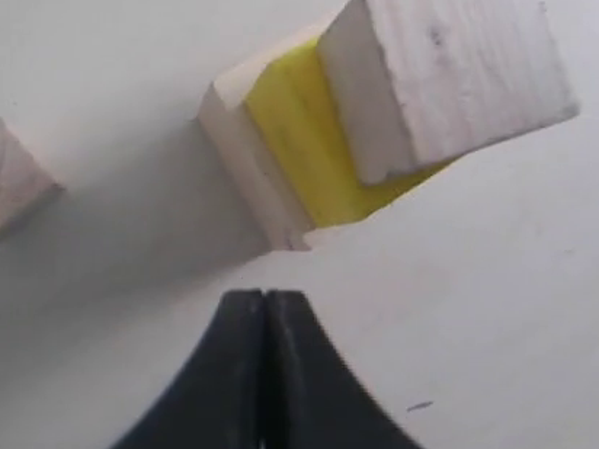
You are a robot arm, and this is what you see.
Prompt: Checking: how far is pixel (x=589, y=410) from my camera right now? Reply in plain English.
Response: The z-distance from the camera to pixel (x=589, y=410) is 401mm.

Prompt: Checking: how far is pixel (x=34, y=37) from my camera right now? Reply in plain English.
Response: The z-distance from the camera to pixel (x=34, y=37) is 342mm.

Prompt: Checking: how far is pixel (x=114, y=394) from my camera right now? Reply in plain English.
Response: The z-distance from the camera to pixel (x=114, y=394) is 347mm.

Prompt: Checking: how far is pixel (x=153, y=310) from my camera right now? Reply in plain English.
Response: The z-distance from the camera to pixel (x=153, y=310) is 352mm.

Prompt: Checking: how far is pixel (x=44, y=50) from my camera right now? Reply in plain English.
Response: The z-distance from the camera to pixel (x=44, y=50) is 343mm.

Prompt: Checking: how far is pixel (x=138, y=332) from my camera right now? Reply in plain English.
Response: The z-distance from the camera to pixel (x=138, y=332) is 350mm.

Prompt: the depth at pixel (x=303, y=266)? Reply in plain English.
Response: The camera sees pixel (x=303, y=266) at a depth of 369mm.

